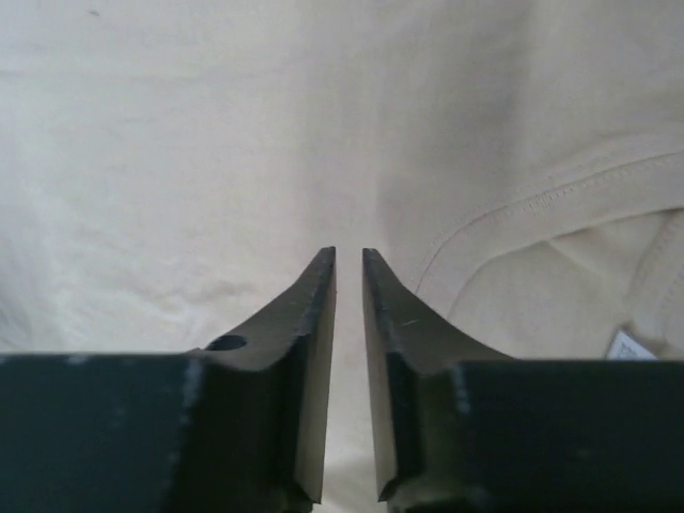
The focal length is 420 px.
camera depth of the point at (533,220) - 15.5 centimeters.
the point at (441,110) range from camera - 16.3 centimeters.
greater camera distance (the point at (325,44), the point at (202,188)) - The point at (202,188).
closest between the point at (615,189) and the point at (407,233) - The point at (615,189).
